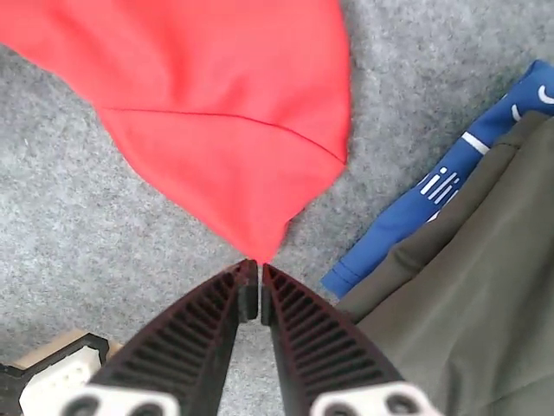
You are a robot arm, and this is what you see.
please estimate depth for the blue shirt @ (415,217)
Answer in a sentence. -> The blue shirt @ (415,217) sits about 0.209 meters away.
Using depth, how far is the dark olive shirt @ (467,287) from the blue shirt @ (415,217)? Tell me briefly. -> About 0.042 meters apart.
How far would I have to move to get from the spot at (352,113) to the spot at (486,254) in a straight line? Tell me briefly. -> Somewhere around 0.099 meters.
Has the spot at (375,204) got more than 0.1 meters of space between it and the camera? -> yes
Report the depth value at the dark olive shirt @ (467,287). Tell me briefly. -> Roughly 0.190 meters.
